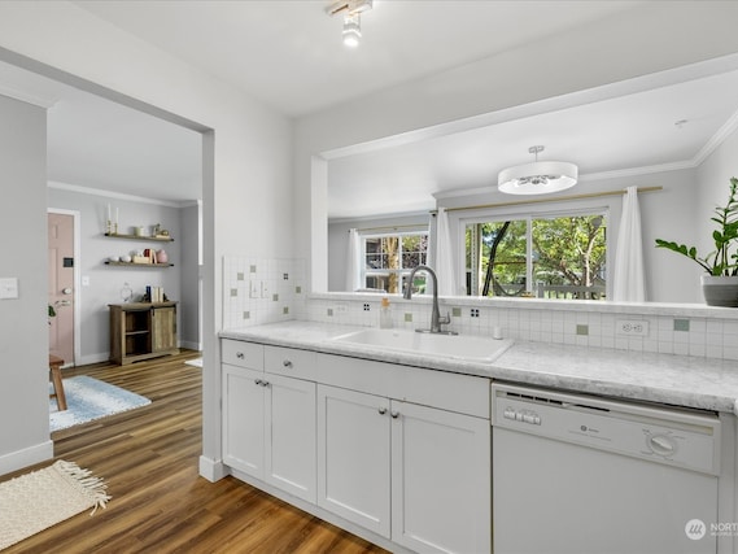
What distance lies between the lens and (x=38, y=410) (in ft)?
7.52

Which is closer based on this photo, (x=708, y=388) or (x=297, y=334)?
(x=708, y=388)

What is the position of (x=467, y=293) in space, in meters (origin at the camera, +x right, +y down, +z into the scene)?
(1.47, 0.25, 5.28)

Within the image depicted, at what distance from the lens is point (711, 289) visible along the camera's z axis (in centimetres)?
144

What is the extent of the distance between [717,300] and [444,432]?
1237 millimetres

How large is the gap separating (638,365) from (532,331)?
503 mm

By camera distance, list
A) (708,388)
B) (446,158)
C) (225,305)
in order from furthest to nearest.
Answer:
1. (446,158)
2. (225,305)
3. (708,388)

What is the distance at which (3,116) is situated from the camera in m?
2.18

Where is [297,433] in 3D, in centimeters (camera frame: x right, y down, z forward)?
(-35, 78, 176)

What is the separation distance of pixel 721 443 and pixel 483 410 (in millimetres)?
628

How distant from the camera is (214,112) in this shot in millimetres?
2069

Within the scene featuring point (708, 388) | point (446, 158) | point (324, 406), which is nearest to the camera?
point (708, 388)

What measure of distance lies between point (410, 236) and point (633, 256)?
143 inches

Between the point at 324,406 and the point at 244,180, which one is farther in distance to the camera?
the point at 244,180

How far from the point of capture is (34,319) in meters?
2.28

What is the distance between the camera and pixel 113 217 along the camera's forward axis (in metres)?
5.12

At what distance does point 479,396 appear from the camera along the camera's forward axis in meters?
1.28

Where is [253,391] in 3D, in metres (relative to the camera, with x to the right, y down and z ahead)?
(-0.63, 0.62, 1.94)

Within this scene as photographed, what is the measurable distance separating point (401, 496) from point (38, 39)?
2.31m

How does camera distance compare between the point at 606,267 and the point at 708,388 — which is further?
the point at 606,267

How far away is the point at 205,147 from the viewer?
2.12m

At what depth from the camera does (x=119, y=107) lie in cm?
251

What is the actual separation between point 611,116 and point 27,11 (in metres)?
3.37
